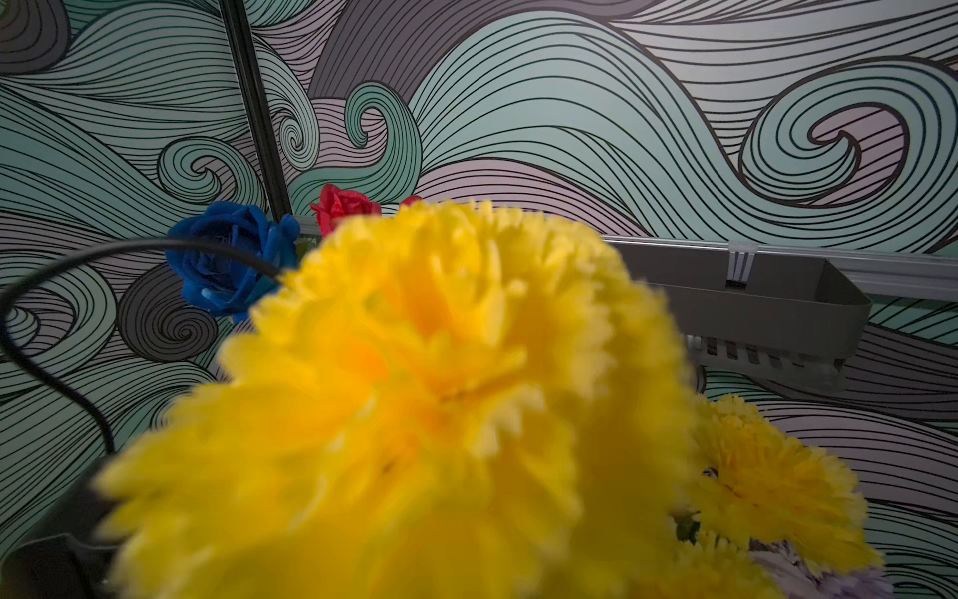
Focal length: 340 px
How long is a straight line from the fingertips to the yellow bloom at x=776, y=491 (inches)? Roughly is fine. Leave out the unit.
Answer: 5
